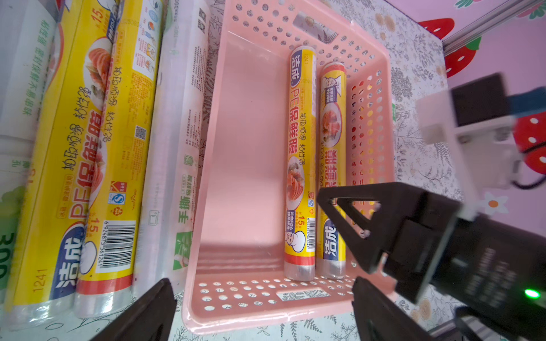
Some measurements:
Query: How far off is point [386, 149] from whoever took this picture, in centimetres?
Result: 27.7 cm
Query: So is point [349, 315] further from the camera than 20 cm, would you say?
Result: yep
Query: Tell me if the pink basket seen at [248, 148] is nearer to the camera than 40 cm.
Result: yep
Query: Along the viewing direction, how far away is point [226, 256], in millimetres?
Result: 232 mm
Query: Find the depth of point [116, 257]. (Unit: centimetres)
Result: 16.1 cm
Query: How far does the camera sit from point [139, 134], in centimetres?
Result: 18.2 cm
